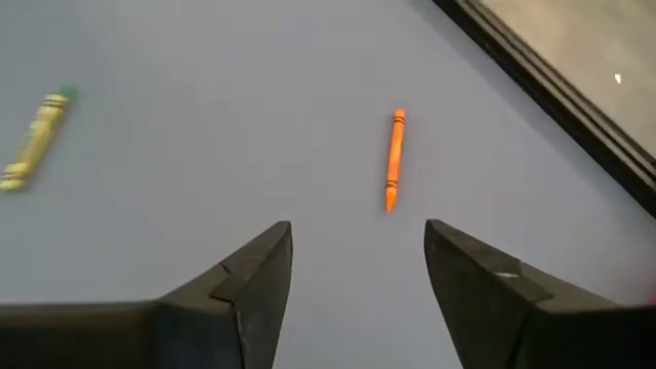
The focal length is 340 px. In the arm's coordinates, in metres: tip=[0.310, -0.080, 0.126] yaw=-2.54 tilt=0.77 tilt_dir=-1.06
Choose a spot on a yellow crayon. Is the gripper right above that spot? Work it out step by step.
Yellow crayon: pixel (37, 138)
Spot straight below the gripper: (325, 286)
Error right in the picture ≈ -0.217 m
Error up in the picture ≈ 0.101 m
Picture right, in the arm's axes = (cos(yaw), sin(yaw)) = (cos(-2.54), sin(-2.54)) = (-0.824, -0.566)
Picture up, in the arm's axes = (-sin(yaw), cos(yaw)) = (0.566, -0.824)
Move = error right · picture right + error up · picture up = -0.217 · (-0.824, -0.566) + 0.101 · (0.566, -0.824) = (0.236, 0.040) m
Goal = tip + move = (0.310, -0.080) + (0.236, 0.040) = (0.546, -0.040) m
Distance to move = √(0.236² + 0.040²) = 0.239 m
Lined up (within 0.02 m)? 0.239 ≥ 0.02, so no
